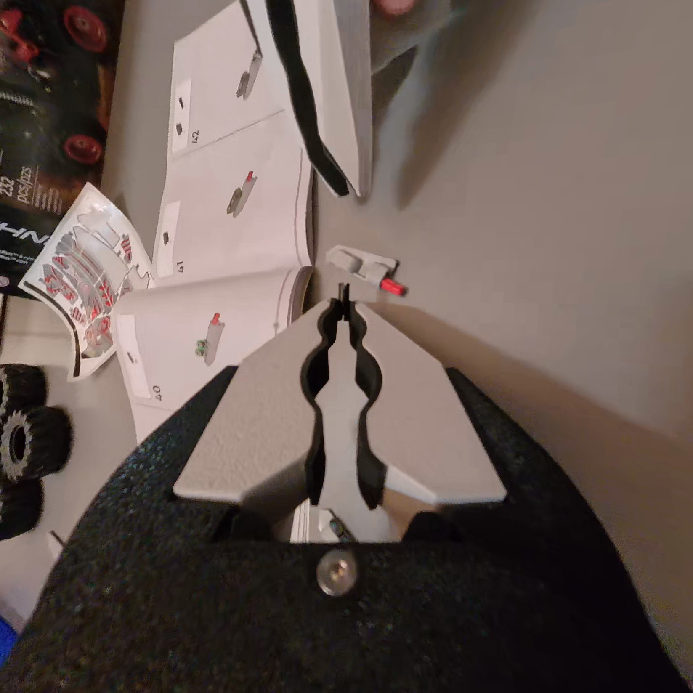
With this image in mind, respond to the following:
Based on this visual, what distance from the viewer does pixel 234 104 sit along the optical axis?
8.47 inches

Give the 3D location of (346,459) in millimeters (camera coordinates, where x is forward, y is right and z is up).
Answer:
(161, 0, -53)

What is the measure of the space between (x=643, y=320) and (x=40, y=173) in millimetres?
374

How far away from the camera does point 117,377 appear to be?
0.249 meters

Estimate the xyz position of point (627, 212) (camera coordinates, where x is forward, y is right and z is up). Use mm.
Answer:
(121, 99, 47)

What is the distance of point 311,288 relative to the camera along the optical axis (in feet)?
0.585

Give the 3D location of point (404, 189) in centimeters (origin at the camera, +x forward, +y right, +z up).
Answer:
(15.9, 2.7, 7.4)

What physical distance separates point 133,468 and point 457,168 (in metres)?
0.160

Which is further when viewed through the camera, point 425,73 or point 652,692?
point 425,73

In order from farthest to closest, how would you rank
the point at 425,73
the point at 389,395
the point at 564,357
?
the point at 425,73 → the point at 564,357 → the point at 389,395

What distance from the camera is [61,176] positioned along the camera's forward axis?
259 mm

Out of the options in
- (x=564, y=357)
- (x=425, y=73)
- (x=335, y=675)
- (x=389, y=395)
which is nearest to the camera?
(x=335, y=675)

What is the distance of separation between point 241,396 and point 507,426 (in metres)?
0.065

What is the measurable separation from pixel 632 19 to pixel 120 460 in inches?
13.82

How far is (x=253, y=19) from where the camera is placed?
138 millimetres

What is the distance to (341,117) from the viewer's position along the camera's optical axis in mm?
119

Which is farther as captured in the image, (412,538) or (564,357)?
(564,357)

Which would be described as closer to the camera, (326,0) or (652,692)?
(652,692)

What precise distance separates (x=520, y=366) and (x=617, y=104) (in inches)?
4.02

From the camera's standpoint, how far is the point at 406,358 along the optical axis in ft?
0.332

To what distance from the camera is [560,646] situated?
0.044 meters

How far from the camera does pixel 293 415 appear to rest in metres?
0.081

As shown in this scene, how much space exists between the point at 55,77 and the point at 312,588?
1.253 ft
